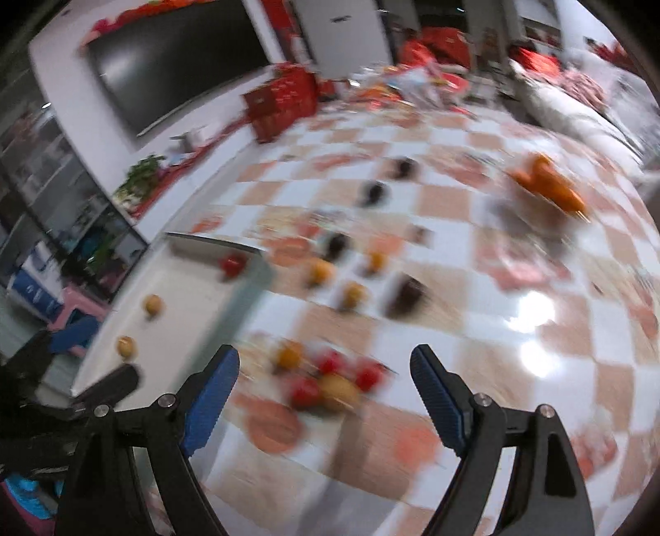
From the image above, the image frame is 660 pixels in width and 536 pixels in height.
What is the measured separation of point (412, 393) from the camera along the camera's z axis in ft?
0.498

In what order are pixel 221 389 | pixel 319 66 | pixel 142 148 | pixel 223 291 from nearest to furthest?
pixel 221 389 < pixel 223 291 < pixel 142 148 < pixel 319 66

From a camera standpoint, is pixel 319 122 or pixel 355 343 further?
pixel 319 122

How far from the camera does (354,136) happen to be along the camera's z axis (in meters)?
0.405

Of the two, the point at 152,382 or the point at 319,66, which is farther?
the point at 319,66

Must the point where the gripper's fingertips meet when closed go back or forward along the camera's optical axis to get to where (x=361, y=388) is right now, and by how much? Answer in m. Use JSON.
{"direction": "forward", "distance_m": 0.028}

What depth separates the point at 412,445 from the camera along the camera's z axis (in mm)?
131

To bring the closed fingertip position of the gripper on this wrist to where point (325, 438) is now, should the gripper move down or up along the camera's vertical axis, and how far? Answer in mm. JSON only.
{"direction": "down", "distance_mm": 70}

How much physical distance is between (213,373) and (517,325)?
0.202 metres

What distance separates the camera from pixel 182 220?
159.8 cm

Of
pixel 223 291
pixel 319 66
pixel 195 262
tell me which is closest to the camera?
pixel 223 291

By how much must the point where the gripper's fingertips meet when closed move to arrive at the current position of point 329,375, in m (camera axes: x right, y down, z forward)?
(0.003, 0.027, 0.034)

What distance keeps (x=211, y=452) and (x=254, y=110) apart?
2438mm

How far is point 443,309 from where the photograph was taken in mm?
181

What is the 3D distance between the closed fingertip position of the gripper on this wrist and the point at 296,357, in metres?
0.054

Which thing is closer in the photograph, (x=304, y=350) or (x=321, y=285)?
(x=304, y=350)

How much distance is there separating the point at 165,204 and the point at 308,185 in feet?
5.452

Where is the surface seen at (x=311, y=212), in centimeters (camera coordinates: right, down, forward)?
(-1.5, -8.4, 29.8)

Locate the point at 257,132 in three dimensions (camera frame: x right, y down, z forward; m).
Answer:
(-0.624, -1.403, 2.015)

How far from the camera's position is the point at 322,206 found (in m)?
0.299

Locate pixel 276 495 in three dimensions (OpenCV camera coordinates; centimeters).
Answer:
(-3.3, 14.9, 12.8)

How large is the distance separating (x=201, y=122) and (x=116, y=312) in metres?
2.253

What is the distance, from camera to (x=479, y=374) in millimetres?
143

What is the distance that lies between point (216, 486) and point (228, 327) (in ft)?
0.451

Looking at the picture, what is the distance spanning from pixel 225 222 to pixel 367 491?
35.7 centimetres

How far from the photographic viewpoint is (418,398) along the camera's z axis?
14.9cm

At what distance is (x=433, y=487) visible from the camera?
4.27 inches
